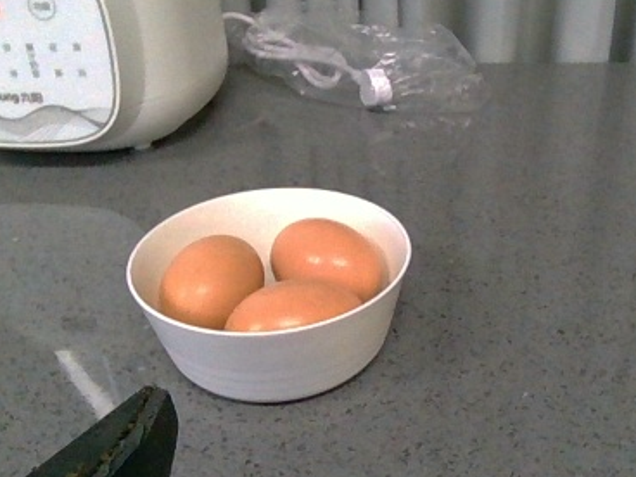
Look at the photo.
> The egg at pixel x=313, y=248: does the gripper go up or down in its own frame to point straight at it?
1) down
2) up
1)
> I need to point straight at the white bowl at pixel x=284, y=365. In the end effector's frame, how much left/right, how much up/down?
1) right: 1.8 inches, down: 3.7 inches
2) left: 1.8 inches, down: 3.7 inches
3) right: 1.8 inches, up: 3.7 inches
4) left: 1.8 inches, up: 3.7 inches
2)
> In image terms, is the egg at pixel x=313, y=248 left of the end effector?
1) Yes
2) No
1)
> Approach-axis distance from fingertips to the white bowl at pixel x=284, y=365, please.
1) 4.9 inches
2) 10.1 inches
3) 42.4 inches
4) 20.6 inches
1)
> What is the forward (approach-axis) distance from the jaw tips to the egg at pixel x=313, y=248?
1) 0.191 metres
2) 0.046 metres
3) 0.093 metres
1)
